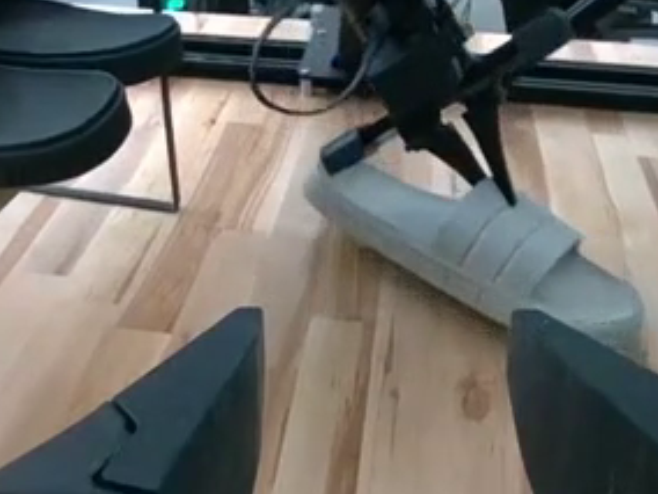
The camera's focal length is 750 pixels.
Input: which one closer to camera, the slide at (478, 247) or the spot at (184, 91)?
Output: slide at (478, 247)
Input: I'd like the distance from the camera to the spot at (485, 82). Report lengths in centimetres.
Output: 47
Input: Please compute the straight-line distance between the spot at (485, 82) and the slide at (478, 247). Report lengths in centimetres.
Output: 11
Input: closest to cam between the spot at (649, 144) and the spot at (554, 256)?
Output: spot at (554, 256)
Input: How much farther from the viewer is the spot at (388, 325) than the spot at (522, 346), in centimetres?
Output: 41
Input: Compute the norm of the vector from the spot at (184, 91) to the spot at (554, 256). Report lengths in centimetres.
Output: 46
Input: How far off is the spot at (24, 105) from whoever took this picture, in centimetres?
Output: 38
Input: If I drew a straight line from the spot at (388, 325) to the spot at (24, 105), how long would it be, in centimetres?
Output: 27
